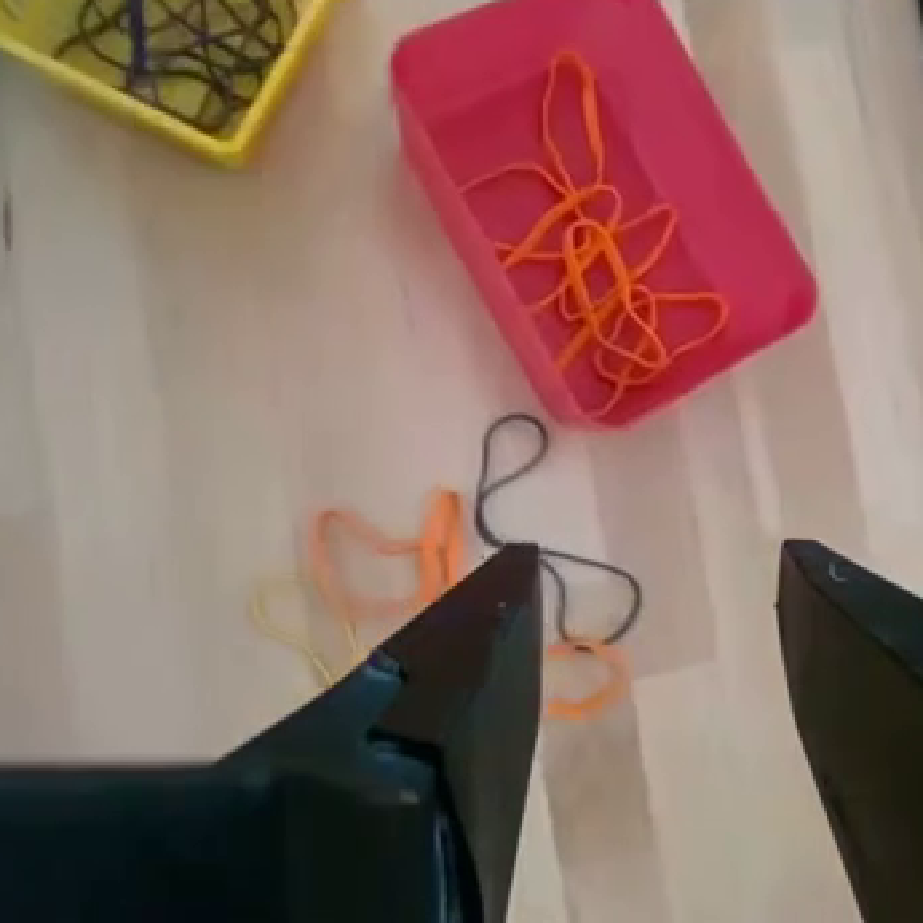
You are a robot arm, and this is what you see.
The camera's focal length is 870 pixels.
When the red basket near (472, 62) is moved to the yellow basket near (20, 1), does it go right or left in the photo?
left
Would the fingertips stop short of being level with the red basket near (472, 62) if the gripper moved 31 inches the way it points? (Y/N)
N.
